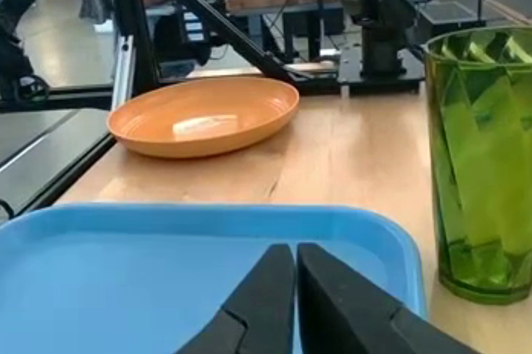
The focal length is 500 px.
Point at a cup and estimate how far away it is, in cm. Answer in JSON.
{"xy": [514, 75], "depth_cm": 24.7}
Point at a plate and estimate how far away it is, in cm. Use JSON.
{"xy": [204, 117], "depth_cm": 69.8}
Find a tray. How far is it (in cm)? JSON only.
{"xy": [94, 282], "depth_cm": 38.4}
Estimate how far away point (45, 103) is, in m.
0.853
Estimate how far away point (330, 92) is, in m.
0.728
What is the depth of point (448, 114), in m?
0.277
